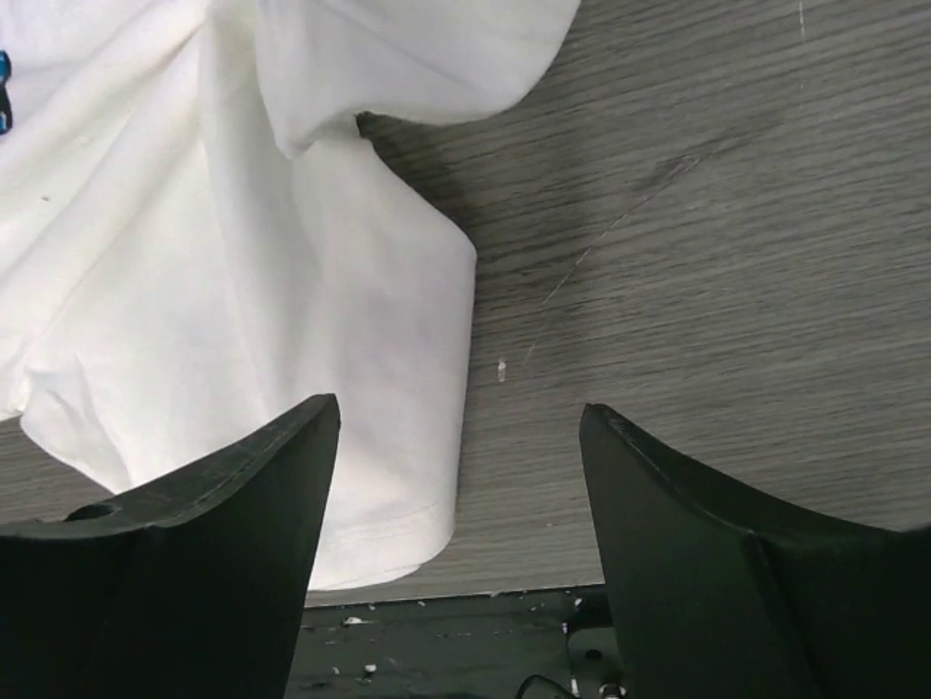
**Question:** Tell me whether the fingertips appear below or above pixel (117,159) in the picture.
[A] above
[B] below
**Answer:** [B]

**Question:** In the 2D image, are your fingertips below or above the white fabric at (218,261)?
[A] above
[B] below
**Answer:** [B]

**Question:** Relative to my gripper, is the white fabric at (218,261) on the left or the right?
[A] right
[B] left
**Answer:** [B]

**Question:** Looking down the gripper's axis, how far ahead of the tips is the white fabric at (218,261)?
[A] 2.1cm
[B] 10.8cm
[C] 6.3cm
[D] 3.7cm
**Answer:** [C]

